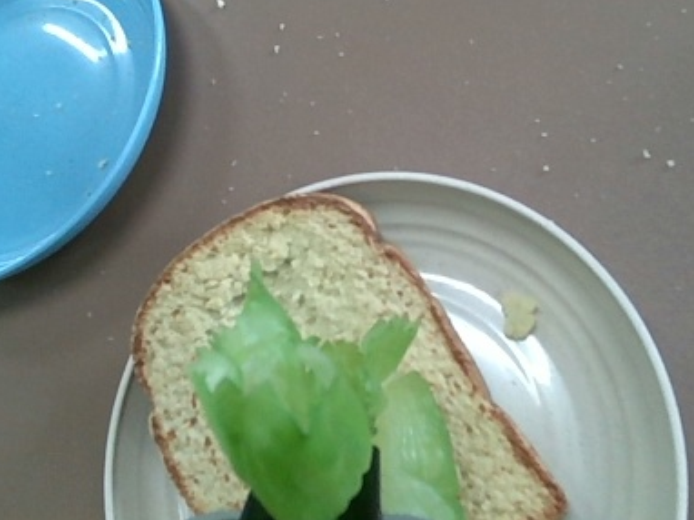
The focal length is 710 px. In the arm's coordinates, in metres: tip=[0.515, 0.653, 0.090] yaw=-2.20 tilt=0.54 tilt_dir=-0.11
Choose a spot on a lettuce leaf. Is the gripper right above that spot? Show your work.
Lettuce leaf: at (304, 422)
Spot straight below the gripper: (417, 487)
Error right in the image ≈ 0.017 m (measured parallel to the ground, though from here the point appears left of the landing spot)
Error up in the image ≈ 0.011 m
Image right, in the arm's axes = (cos(yaw), sin(yaw)) = (cos(-2.20), sin(-2.20)) = (-0.589, -0.808)
Image up, in the arm's axes = (-sin(yaw), cos(yaw)) = (0.808, -0.589)
Move = error right × image right + error up × image up = 0.017 × (-0.589, -0.808) + 0.011 × (0.808, -0.589) = (-0.001, -0.020) m
Target = tip + move = (0.515, 0.653) + (-0.001, -0.020) = (0.514, 0.633) m
Length of the move = √((-0.001)² + (-0.020)²) = 0.02002 m
Lined up (within 0.02 m)? 0.02002 ≥ 0.02, so no
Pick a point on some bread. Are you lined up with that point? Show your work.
Bread: at (315, 271)
Spot straight below the gripper: (417, 487)
Error right in the image ≈ -0.025 m
Error up in the image ≈ 0.072 m
Image right, in the arm's axes = (cos(yaw), sin(yaw)) = (cos(-2.20), sin(-2.20)) = (-0.589, -0.808)
Image up, in the arm's axes = (-sin(yaw), cos(yaw)) = (0.808, -0.589)
Move = error right × image right + error up × image up = -0.025 × (-0.589, -0.808) + 0.072 × (0.808, -0.589) = (0.073, -0.022) m
Target = tip + move = (0.515, 0.653) + (0.073, -0.022) = (0.588, 0.631) m
Length of the move = √(0.073² + (-0.022)²) = 0.076 m
Lined up (within 0.02 m)? 0.076 ≥ 0.02, so no
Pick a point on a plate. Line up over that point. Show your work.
Plate: at (594, 360)
Spot straight below the gripper: (417, 487)
Error right in the image ≈ 0.066 m
Error up in the image ≈ 0.039 m
Image right, in the arm's axes = (cos(yaw), sin(yaw)) = (cos(-2.20), sin(-2.20)) = (-0.589, -0.808)
Image up, in the arm's axes = (-sin(yaw), cos(yaw)) = (0.808, -0.589)
Move = error right × image right + error up × image up = 0.066 × (-0.589, -0.808) + 0.039 × (0.808, -0.589) = (-0.007, -0.076) m
Target = tip + move = (0.515, 0.653) + (-0.007, -0.076) = (0.508, 0.577) m
Length of the move = √((-0.007)² + (-0.076)²) = 0.076 m
Already lined up (within 0.02 m)? 0.076 ≥ 0.02, so no
